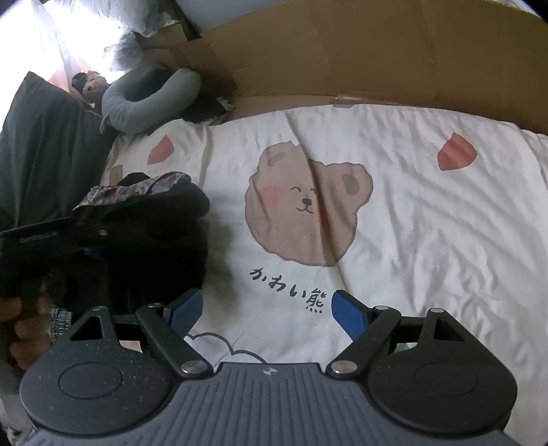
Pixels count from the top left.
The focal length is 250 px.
1. The grey neck pillow at (x=150, y=100) vs the surface at (x=315, y=20): how much deeper into the scene is the first? Use metres. Leave out the unit.
0.20
2. How far does the flattened cardboard box at (x=360, y=58) lie from the point of view of this shot? Use metres. Leave out the unit.
0.36
3. By how much does the camera's distance to the surface at (x=413, y=169) exceed its distance to the surface at (x=161, y=406)? Use metres. Leave out the unit.
0.25
4. the depth at the sheet at (x=427, y=223)? Use metres. Leave out the unit.
0.25
5. Depth reading at the surface at (x=403, y=215)? Use metres. Leave out the unit.
0.27
6. How much farther from the camera is the surface at (x=191, y=97) than the surface at (x=274, y=179)? Use metres. Leave out the unit.
0.19
